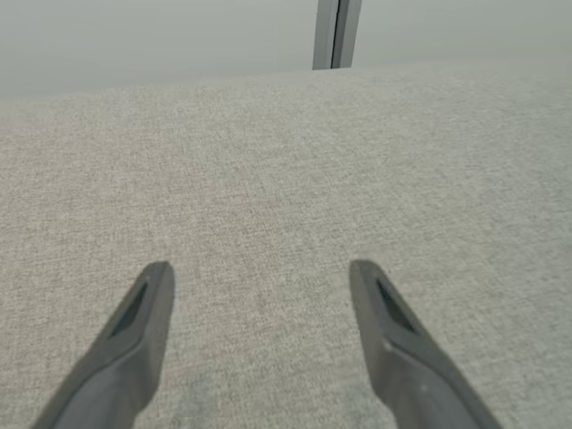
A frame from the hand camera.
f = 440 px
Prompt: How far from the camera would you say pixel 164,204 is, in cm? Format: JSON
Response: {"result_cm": 19.5}

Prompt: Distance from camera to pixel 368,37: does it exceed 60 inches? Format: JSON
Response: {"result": false}

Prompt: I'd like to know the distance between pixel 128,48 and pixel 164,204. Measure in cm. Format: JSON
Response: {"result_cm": 44.0}

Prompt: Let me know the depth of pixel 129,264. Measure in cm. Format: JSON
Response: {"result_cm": 16.6}

